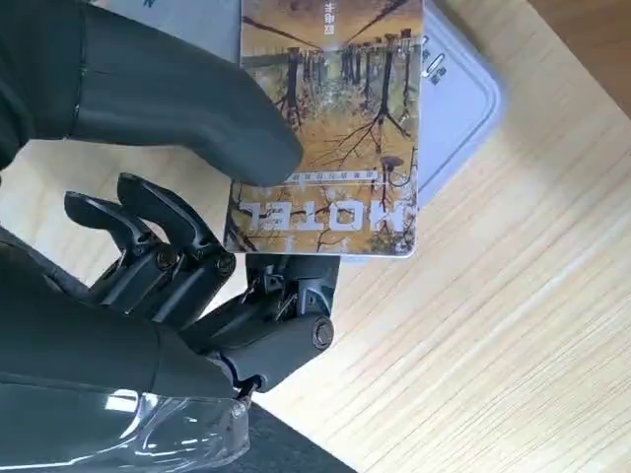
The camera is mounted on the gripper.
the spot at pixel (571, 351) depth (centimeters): 22.1
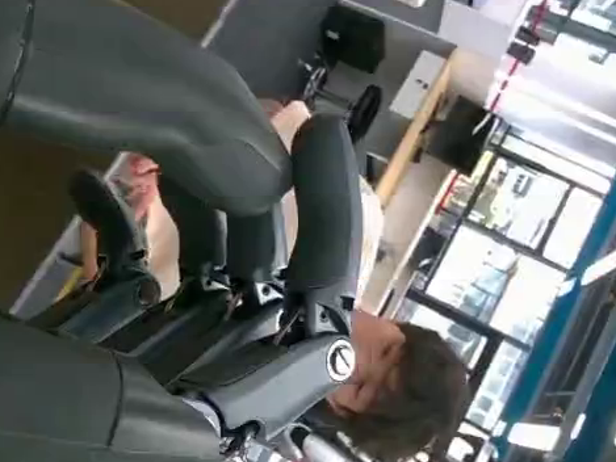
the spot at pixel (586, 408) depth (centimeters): 382.7
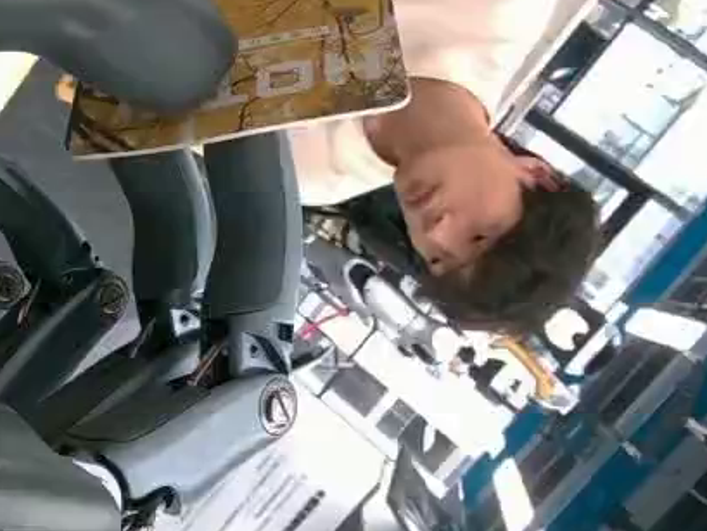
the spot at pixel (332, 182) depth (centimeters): 96.9
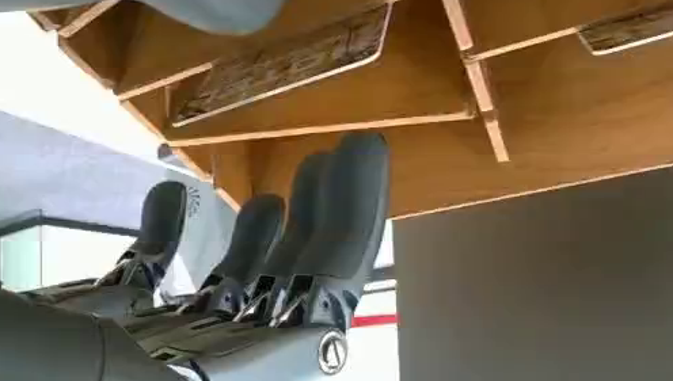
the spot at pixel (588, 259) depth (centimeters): 26.5
